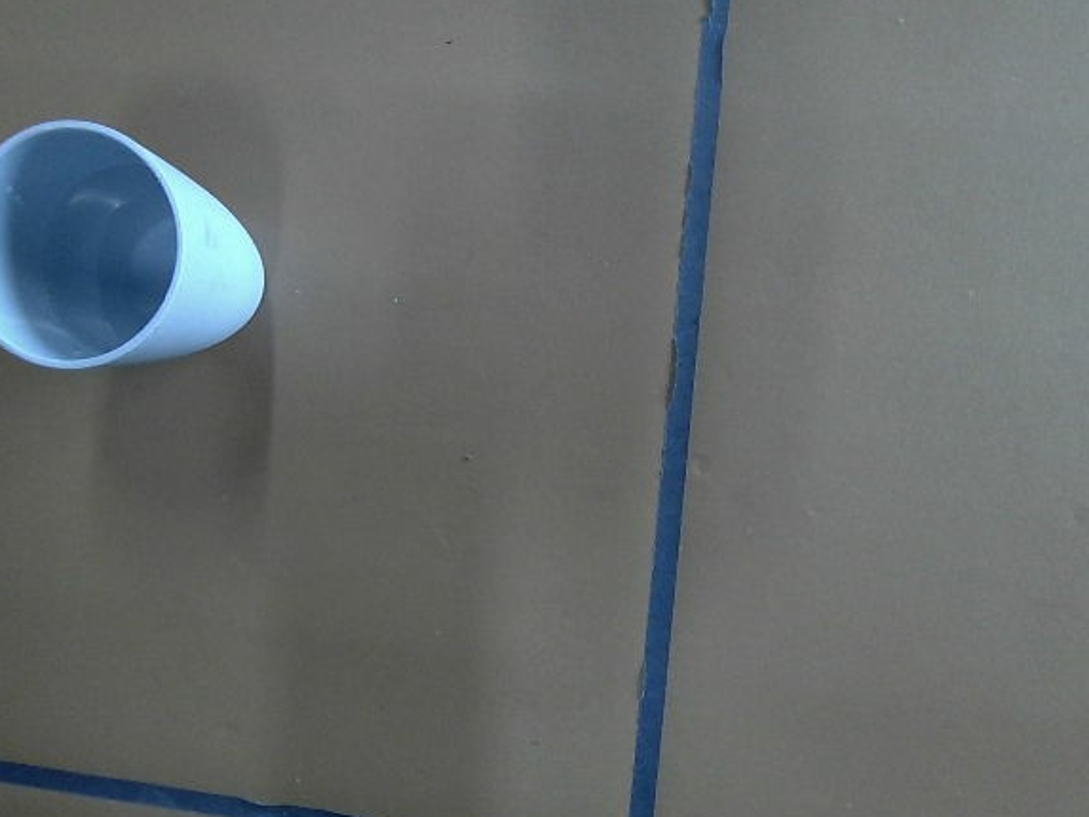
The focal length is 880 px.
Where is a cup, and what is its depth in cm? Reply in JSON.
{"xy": [97, 259], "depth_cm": 35.2}
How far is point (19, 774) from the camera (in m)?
0.398
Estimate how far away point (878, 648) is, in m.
0.355
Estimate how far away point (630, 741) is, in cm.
36.7
